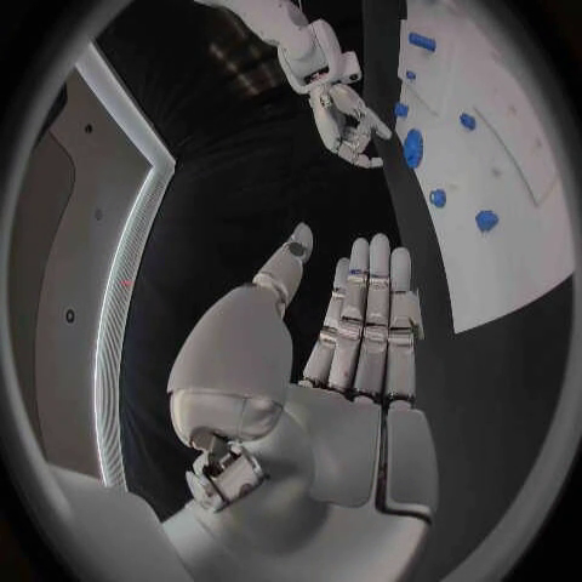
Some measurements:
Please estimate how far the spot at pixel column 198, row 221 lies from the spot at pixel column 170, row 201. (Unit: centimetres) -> ~57.2 centimetres.
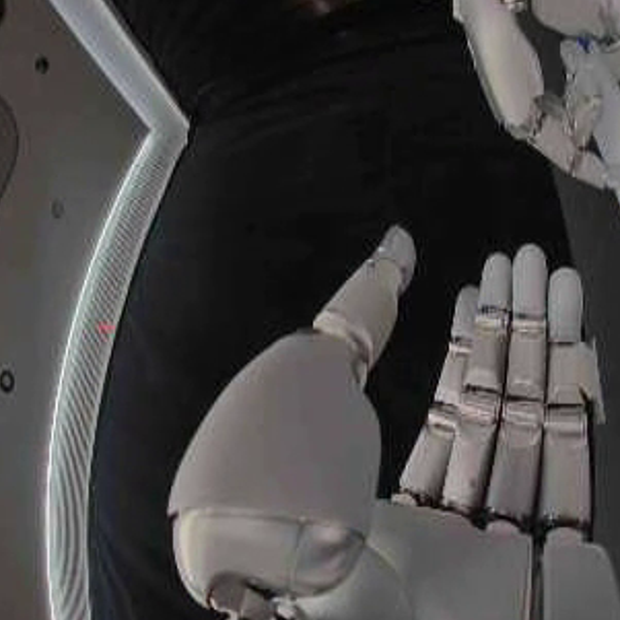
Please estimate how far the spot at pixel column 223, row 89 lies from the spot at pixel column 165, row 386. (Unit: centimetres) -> ~136.5 centimetres.
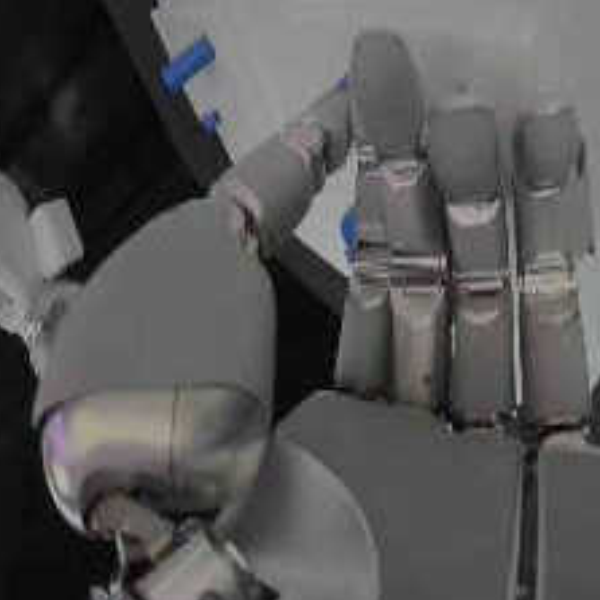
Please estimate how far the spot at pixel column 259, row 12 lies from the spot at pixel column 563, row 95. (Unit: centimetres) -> ~15.7 centimetres.
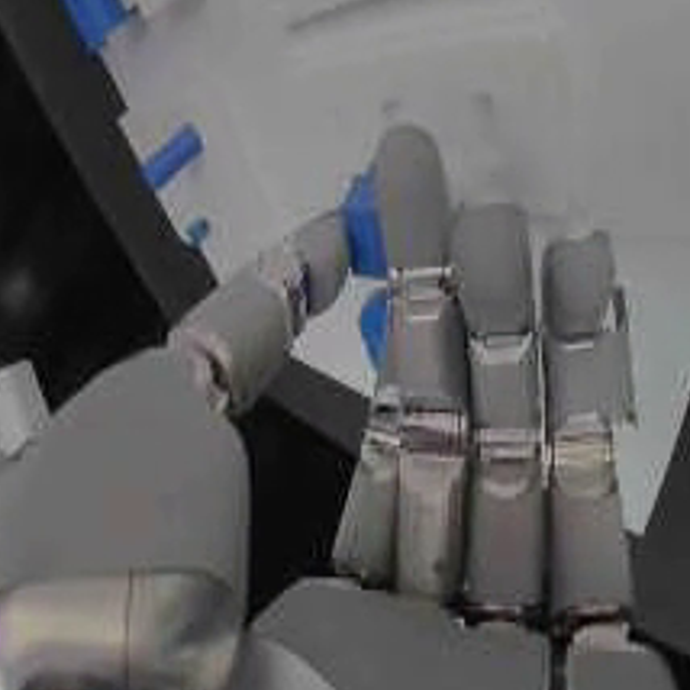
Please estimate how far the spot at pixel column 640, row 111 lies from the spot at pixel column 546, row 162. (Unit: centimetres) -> ~3.2 centimetres.
